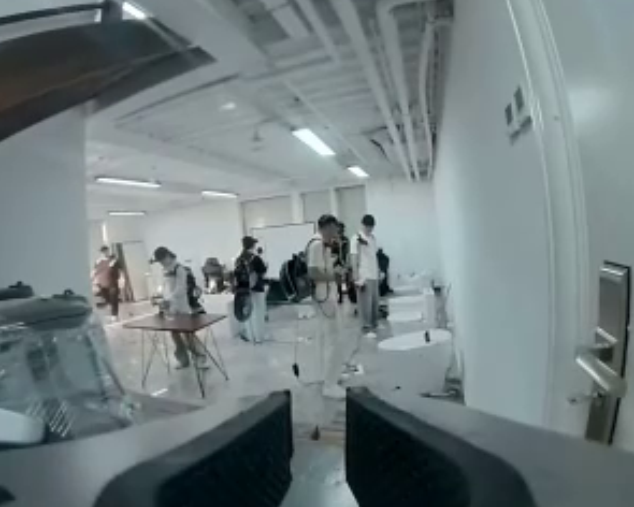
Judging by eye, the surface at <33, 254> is 178.6cm from the camera.
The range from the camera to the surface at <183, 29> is 138.1cm.
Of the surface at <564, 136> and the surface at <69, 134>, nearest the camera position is the surface at <564, 136>.
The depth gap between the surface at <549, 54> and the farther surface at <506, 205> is 50.9cm.
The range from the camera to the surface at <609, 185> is 36.3cm.
